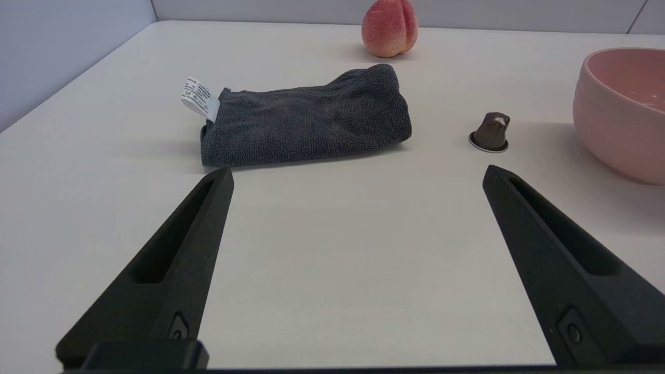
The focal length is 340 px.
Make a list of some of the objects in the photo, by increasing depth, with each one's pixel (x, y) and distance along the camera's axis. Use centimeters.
- pink bowl: [619, 109], 24.1 cm
- dark gray cloth: [361, 111], 30.3 cm
- brown coffee capsule: [490, 137], 30.6 cm
- peach: [389, 28], 43.7 cm

